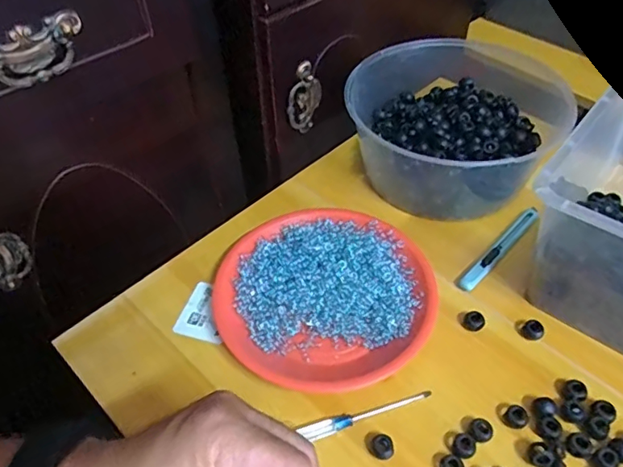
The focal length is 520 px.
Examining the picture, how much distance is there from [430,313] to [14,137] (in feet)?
1.258

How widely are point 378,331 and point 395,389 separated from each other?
0.163 feet

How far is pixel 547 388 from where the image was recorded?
0.427m

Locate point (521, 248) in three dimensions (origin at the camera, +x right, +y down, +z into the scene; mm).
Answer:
(210, 15, 526)

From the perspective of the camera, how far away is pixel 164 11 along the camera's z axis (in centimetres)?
46.8

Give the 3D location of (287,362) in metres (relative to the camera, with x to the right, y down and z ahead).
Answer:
(-0.021, 0.110, 0.446)

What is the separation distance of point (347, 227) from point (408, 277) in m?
0.079

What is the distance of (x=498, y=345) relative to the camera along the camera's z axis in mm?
456

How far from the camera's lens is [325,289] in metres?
0.475

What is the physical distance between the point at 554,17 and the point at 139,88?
2.127 ft

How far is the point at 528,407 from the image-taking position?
41.6 centimetres

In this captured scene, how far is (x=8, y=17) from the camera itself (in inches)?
15.20

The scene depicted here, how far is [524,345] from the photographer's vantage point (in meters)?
0.454

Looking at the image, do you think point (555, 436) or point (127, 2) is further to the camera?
point (127, 2)

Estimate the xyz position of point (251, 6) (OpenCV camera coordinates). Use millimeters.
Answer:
(-57, -219, 504)

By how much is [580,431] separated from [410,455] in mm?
129

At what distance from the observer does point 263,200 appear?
587 millimetres

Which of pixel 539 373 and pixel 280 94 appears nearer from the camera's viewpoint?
pixel 539 373

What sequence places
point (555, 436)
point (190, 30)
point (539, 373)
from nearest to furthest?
point (555, 436) < point (539, 373) < point (190, 30)

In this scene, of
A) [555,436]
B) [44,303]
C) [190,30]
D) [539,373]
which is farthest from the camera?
[44,303]

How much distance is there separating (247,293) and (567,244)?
27.3cm

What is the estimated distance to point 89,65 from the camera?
1.464 feet

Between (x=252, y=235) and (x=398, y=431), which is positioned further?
(x=252, y=235)
